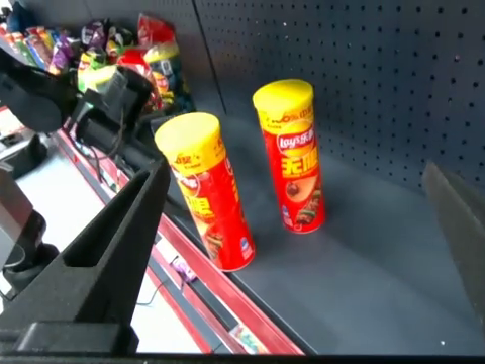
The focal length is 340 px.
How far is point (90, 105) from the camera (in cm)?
47.9
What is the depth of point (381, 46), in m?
0.443
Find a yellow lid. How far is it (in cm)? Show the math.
Position in the image: (188, 142)
Edges: (163, 153), (219, 134)
Size in the image = √((219 − 163)² + (153 − 134)²) = 59 px
True size ≈ 5.7 cm
Depth = focal length × true size ÷ size in the image = 340 × 5.7 ÷ 59 = 32.8 cm
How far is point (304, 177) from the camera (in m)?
0.412
